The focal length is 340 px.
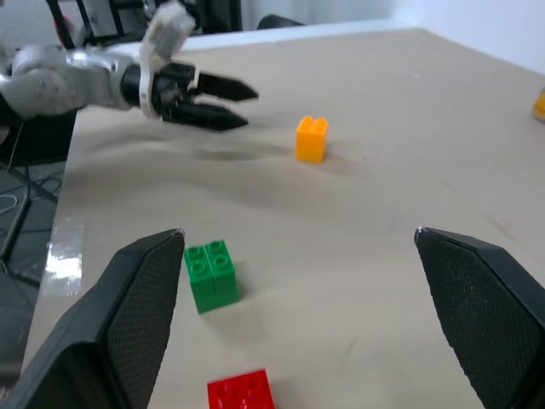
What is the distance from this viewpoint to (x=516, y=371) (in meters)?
0.062

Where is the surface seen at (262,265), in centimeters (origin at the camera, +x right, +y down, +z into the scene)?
(-0.5, 4.8, 26.8)

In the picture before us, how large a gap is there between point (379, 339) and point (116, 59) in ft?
1.193

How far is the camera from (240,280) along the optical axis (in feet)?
0.843

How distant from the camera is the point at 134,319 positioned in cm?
6.5

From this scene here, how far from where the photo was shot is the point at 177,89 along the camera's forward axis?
0.349m

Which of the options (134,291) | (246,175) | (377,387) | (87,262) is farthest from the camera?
(246,175)

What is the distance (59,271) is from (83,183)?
11.9cm

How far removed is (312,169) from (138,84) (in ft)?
0.670

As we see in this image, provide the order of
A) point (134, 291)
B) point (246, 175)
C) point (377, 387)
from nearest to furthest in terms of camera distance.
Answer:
1. point (134, 291)
2. point (377, 387)
3. point (246, 175)

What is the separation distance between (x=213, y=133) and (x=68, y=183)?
0.174 meters

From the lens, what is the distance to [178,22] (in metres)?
0.320

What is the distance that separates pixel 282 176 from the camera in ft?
1.175

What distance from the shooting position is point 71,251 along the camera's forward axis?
0.284m

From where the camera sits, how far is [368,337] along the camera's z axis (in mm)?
216

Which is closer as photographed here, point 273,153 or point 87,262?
point 87,262

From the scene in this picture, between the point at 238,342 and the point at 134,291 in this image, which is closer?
the point at 134,291

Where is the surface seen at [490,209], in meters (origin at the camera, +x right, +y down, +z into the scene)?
(0.211, 0.004, 0.320)

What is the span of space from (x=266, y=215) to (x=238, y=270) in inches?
2.64

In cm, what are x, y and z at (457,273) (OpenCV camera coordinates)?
(4.5, 1.6, 8.0)

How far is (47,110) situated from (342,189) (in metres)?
0.318

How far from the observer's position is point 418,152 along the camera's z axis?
39.8cm

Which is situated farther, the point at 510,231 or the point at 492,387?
the point at 510,231
